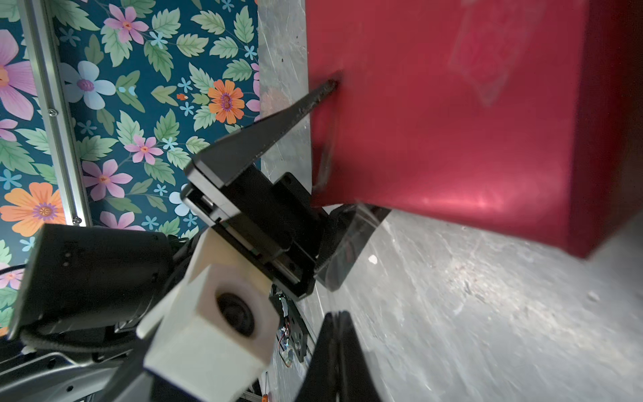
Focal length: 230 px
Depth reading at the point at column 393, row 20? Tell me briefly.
Looks like 0.084 metres.
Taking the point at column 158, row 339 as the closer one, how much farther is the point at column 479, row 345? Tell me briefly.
Roughly 0.075 metres farther from the camera.
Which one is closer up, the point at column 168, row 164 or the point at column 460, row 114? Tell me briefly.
The point at column 460, row 114, I think.
